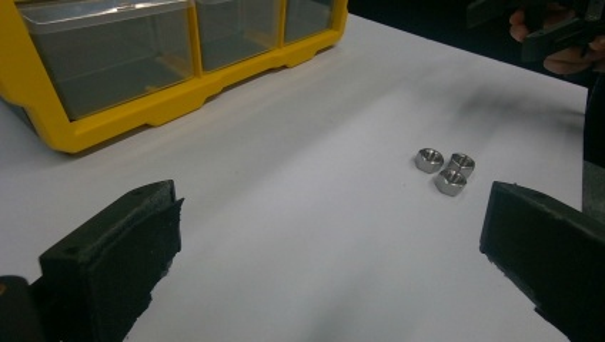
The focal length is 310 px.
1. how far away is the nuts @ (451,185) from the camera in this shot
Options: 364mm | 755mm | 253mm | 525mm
253mm
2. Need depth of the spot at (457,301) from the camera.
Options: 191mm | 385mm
191mm
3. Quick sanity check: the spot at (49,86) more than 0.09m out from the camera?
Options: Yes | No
Yes
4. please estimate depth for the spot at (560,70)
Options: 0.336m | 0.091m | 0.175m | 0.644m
0.336m
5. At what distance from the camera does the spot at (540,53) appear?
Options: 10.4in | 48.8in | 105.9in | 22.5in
10.4in
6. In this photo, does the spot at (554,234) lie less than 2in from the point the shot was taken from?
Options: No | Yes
No
